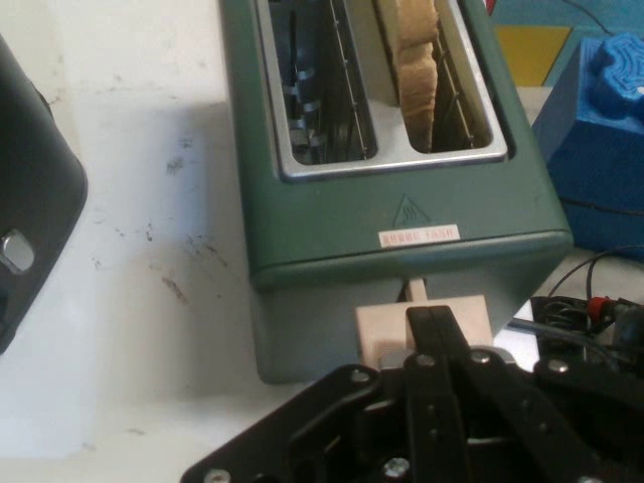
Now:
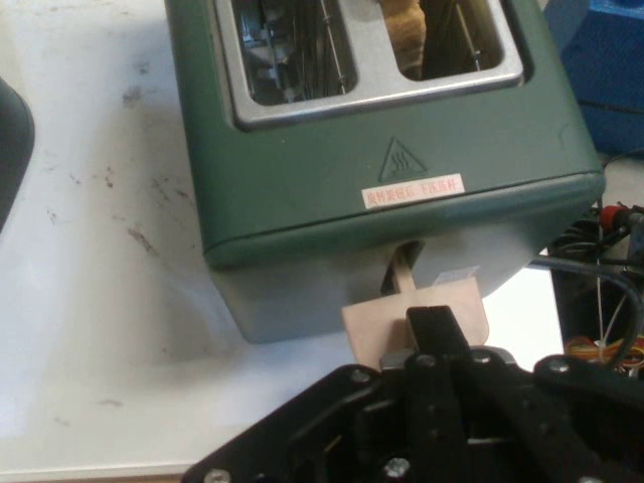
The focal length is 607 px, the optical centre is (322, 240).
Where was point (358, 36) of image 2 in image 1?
[379, 117]
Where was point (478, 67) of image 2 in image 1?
[472, 147]
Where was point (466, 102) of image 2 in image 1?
[462, 171]
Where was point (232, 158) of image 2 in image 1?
[277, 203]
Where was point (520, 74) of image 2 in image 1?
[505, 153]
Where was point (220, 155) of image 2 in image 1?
[268, 200]
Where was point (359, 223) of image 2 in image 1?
[375, 259]
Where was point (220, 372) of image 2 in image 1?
[236, 410]
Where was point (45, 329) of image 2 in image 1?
[81, 362]
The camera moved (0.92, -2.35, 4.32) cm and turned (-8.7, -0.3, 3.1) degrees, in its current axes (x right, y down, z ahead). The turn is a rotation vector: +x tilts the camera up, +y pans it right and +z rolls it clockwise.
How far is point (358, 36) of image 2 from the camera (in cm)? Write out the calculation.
In image 1: (379, 117)
Lens distortion: small
With the camera's turn undone = (379, 117) rotated by (8.7, 0.3, -3.1) degrees = (375, 14)
Shift in y = 14 − 36 = -22 px
Pixels from centre = 14 − 240 = -226 px
Depth = (focal length × move down − pixels from centre × move ahead) ÷ shift = (607 × (-2.35) − (-226) × 4.32) ÷ (-22) = (-1426.45 − (-976.32)) ÷ (-22) = -450.13 ÷ (-22) = 20.5 cm
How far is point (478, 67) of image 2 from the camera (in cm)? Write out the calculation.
In image 1: (472, 147)
Lens distortion: small
With the camera's turn undone = (472, 147) rotated by (8.7, 0.3, -3.1) degrees = (473, 41)
Shift in y = 41 − 67 = -26 px
Pixels from centre = 41 − 240 = -199 px
Depth = (focal length × move down − pixels from centre × move ahead) ÷ shift = (607 × (-2.35) − (-199) × 4.32) ÷ (-26) = (-1426.45 − (-859.68)) ÷ (-26) = -566.77 ÷ (-26) = 21.8 cm
